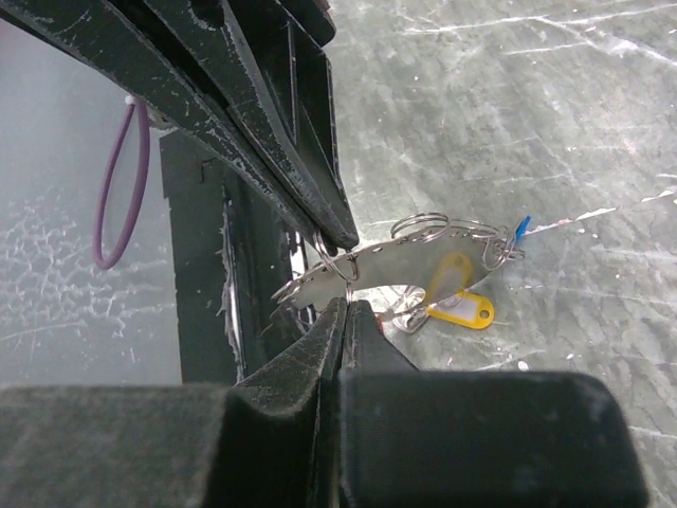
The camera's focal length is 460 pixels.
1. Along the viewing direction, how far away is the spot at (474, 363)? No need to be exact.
29 centimeters
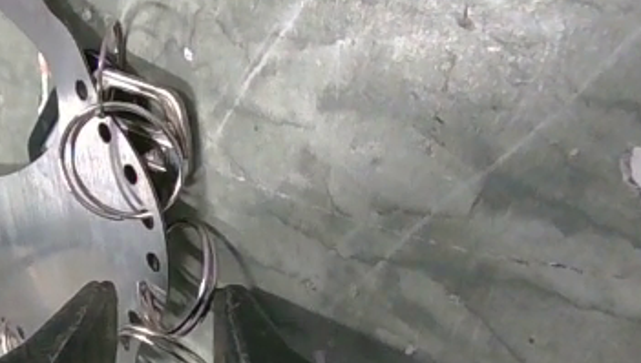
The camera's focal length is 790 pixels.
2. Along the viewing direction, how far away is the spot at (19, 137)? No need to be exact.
19 centimeters
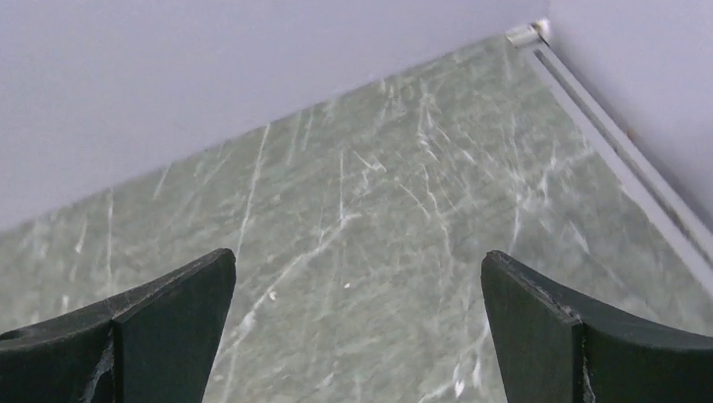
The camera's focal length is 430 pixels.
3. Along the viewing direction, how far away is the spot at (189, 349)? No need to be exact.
11 centimeters
